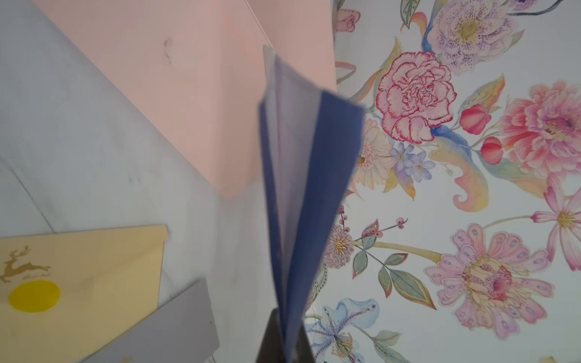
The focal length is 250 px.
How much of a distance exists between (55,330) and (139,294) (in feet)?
0.22

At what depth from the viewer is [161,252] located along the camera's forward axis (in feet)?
0.88

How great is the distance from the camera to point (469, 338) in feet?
1.28

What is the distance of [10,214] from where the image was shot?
178 millimetres

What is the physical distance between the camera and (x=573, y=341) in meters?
0.33

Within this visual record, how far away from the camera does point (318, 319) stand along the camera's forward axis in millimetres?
556

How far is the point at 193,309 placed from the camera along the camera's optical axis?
1.007 feet

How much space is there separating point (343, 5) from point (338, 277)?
1.793 feet

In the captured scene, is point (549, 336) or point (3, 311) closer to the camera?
point (3, 311)

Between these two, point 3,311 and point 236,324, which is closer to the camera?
point 3,311

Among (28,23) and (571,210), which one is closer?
(28,23)

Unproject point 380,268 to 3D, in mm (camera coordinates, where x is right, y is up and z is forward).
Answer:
(171, -154, 478)

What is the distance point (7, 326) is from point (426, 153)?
1.767 feet

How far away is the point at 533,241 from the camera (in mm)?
354

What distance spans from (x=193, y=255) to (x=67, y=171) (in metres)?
0.15

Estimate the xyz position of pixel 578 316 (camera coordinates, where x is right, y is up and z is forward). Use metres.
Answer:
(0.364, -0.161, 0.324)

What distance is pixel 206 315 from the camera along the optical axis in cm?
32.2

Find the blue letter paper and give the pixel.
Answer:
(305, 162)
